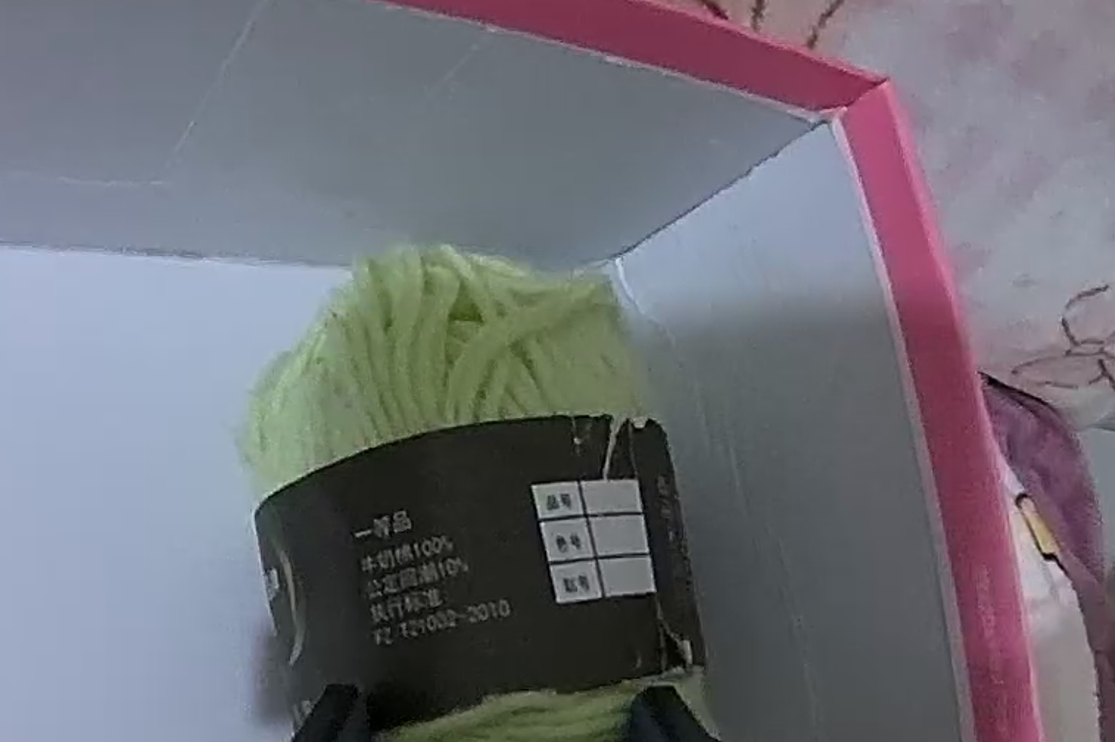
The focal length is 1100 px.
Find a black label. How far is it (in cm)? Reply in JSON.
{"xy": [451, 569], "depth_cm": 14.0}
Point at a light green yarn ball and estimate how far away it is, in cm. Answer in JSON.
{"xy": [435, 336], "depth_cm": 15.2}
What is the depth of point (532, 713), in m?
0.14
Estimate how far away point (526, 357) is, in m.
0.15
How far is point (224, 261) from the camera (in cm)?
21.8
